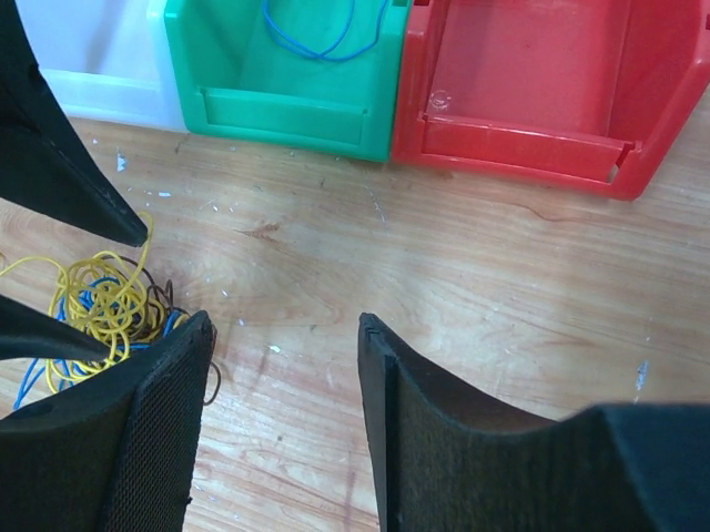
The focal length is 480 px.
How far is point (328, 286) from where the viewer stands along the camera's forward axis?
28.0cm

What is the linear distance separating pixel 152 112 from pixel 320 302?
15.0cm

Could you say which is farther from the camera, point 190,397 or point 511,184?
point 511,184

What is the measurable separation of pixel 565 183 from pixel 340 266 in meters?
0.124

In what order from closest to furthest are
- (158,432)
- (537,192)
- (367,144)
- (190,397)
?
(158,432), (190,397), (367,144), (537,192)

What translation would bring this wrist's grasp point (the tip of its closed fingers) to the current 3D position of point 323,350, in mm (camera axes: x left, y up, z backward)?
(-3, -30, -127)

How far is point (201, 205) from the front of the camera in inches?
11.70

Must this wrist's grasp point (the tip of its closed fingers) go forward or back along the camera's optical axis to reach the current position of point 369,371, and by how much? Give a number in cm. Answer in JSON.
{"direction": "back", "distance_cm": 2.9}

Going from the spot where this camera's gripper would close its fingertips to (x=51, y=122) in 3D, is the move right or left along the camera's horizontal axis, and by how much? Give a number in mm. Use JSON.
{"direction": "left", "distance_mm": 77}

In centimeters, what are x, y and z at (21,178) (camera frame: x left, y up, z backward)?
(12.1, 3.2, -16.0)

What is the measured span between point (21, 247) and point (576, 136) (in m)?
0.347

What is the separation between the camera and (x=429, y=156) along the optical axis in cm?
24.8

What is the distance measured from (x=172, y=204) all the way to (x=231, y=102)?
0.275 feet

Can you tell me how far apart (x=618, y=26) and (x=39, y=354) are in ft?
1.080

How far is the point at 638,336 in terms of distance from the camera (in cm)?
25.7

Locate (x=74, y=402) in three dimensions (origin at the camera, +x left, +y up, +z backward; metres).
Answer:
(0.046, -0.023, -0.074)

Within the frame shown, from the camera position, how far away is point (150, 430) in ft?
0.270

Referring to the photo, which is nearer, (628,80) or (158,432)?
(158,432)

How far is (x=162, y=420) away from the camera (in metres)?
0.090

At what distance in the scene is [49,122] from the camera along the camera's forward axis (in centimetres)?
14.4

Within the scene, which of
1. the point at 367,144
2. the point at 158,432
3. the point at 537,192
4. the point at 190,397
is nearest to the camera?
the point at 158,432

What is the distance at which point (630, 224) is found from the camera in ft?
0.873

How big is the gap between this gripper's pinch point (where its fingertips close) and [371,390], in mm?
42

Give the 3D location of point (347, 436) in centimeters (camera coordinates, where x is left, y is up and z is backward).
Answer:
(0.5, -9.5, -26.6)

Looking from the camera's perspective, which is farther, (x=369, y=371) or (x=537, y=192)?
(x=537, y=192)

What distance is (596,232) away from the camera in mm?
267

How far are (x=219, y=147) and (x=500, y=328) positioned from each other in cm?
20.3
